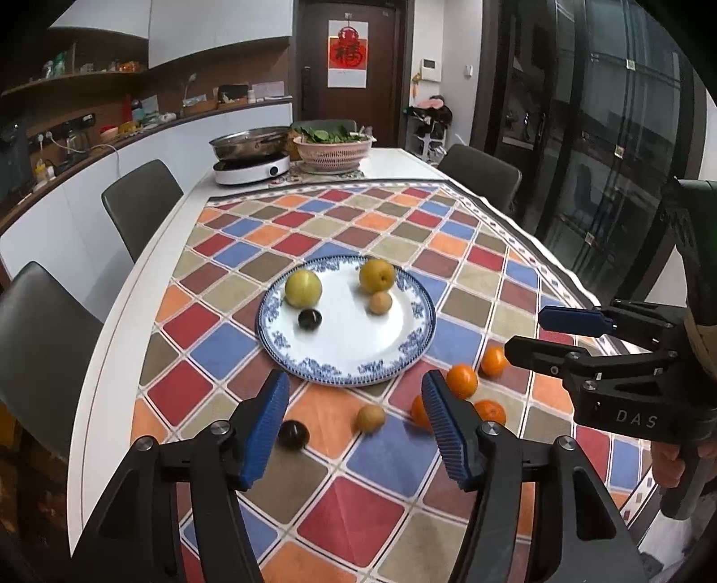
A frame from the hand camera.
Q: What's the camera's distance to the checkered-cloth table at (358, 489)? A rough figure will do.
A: 20cm
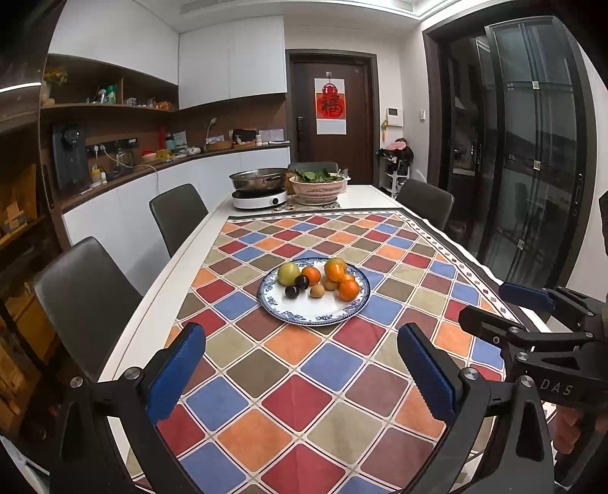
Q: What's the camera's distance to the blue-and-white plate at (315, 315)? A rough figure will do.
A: 39cm
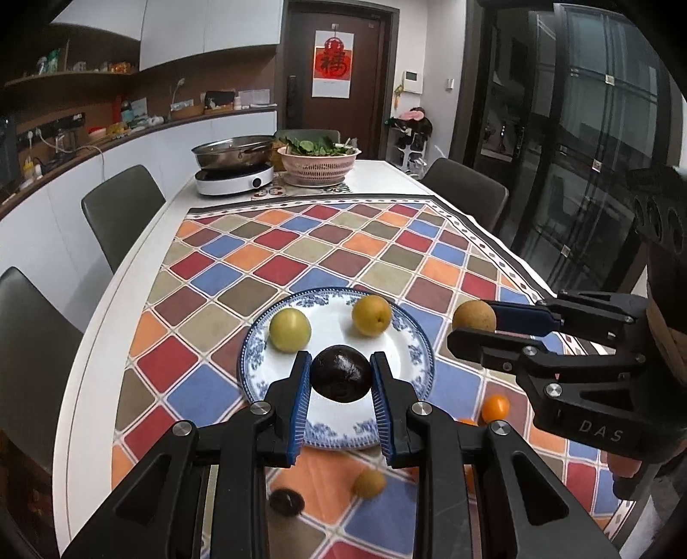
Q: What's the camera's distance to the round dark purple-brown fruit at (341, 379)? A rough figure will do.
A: 11cm
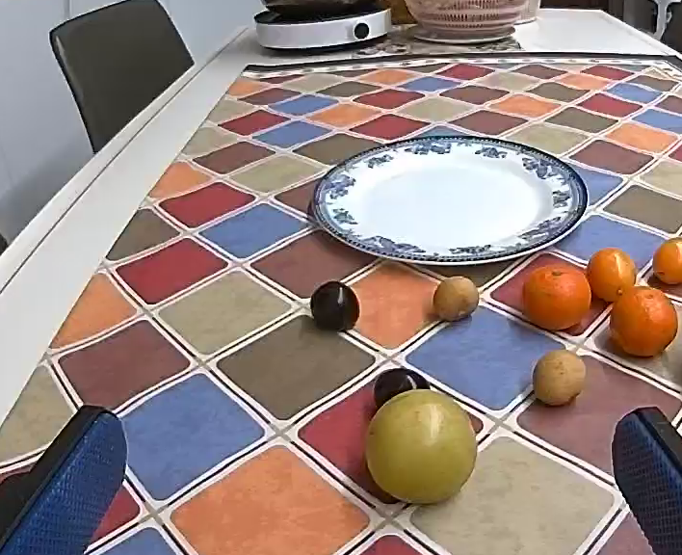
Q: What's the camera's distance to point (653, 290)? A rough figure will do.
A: 30cm
